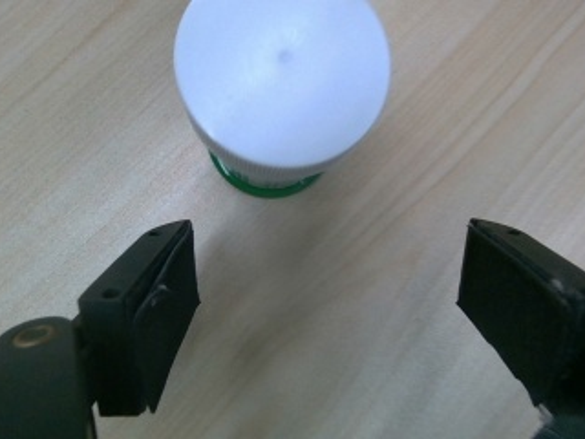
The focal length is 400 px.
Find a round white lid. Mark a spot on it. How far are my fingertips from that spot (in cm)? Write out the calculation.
Where the fingertips would meet: at (324, 246), depth ≈ 11.4 cm
Round white lid: at (284, 59), depth ≈ 7.2 cm
Forward = object depth − fingertip depth = 7.2 − 11.4 = -4.2 cm
Right of the fingertips ≈ -1.1 cm
Down from the fingertips ≈ -3.7 cm
Straight-line distance = √(forward² + right² + down²) = √((-4.2)² + (-1.1)² + (-3.7)²) = 5.7 cm
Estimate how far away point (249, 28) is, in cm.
7.2
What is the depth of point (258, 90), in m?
0.07
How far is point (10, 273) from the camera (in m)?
0.12
